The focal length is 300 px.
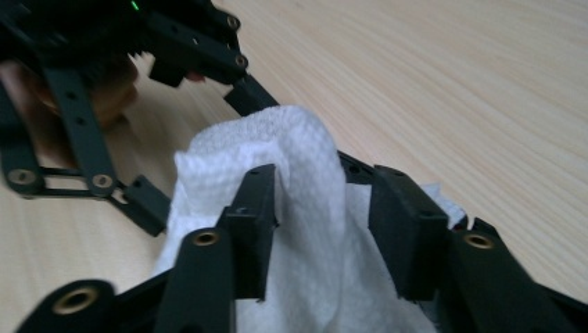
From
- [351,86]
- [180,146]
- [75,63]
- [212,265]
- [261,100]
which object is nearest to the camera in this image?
[212,265]

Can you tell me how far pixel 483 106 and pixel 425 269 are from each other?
186mm

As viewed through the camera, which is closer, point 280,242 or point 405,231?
point 405,231

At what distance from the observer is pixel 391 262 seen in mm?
77

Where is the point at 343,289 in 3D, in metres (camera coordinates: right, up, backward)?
(0.015, -0.036, -0.088)

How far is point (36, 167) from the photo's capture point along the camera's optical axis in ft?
0.351

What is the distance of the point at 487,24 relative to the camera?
0.268 m

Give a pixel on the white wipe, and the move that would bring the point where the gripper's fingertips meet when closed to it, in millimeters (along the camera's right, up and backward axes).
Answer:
[305,208], offset (-5, -6, 21)

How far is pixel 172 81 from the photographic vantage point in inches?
6.88

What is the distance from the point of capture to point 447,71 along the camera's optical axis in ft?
0.761

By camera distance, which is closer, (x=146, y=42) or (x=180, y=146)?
(x=146, y=42)

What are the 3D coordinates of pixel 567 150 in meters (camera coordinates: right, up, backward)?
(0.169, 0.010, -0.185)

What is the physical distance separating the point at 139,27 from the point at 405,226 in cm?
14.1

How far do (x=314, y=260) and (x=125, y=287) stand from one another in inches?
4.24

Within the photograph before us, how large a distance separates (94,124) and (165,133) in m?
0.086

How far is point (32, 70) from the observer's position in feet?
0.406

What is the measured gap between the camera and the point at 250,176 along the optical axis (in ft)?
0.283

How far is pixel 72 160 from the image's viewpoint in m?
0.133
